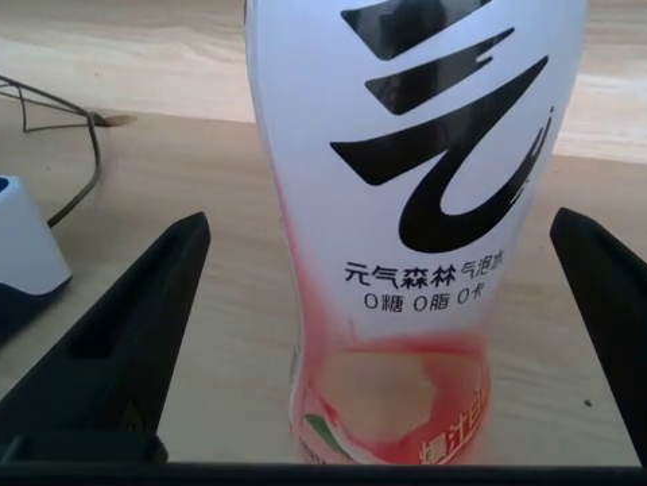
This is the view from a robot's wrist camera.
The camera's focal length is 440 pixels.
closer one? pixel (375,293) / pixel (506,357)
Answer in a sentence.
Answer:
Pixel (375,293) is nearer the lens.
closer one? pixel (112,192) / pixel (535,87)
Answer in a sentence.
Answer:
Pixel (535,87) is nearer the lens.
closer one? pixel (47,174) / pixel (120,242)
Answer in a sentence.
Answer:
Pixel (120,242) is nearer the lens.
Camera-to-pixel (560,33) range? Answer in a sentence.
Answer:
It's about 6.5 cm away.
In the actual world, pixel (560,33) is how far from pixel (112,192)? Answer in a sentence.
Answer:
That's roughly 39.0 cm.
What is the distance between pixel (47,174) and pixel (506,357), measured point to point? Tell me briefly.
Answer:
Around 42.3 cm, point to point.
